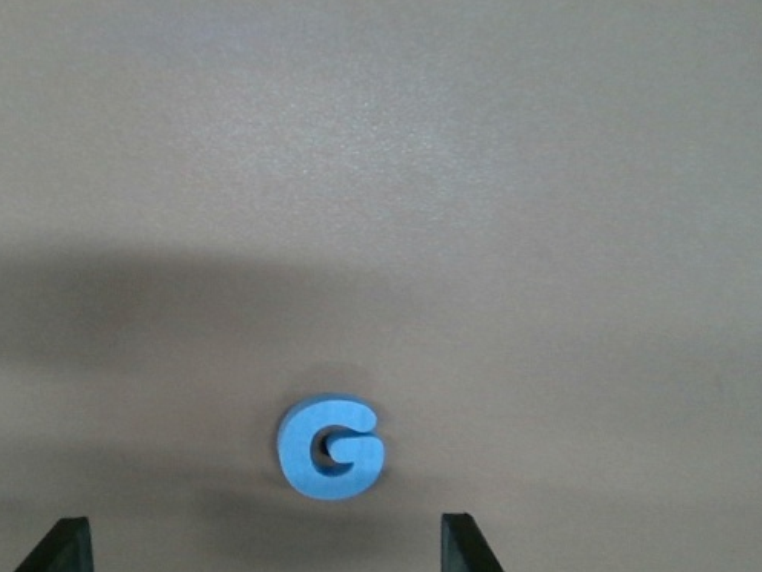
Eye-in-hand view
Measured across, the small blue foam letter at pixel <339, 417> comes to 1.2 inches.
The camera depth at the small blue foam letter at pixel <339, 417> is 6.9 inches.
